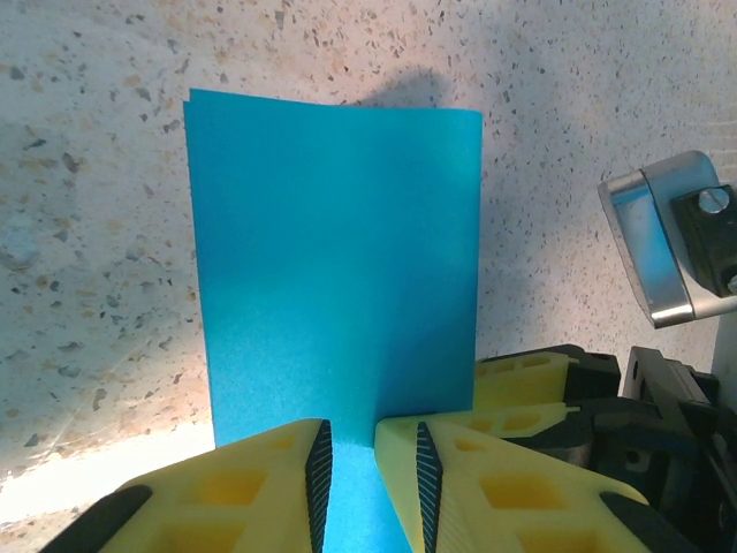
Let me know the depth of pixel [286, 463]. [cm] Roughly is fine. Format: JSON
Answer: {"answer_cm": 7}
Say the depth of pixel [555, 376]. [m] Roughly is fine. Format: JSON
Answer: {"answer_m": 0.15}
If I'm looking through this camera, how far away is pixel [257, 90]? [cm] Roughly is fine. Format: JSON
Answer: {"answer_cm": 11}
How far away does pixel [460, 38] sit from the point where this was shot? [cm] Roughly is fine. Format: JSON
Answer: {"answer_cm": 16}
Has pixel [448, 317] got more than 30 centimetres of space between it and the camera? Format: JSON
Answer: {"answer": false}
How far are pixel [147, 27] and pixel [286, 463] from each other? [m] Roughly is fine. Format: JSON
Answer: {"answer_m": 0.09}
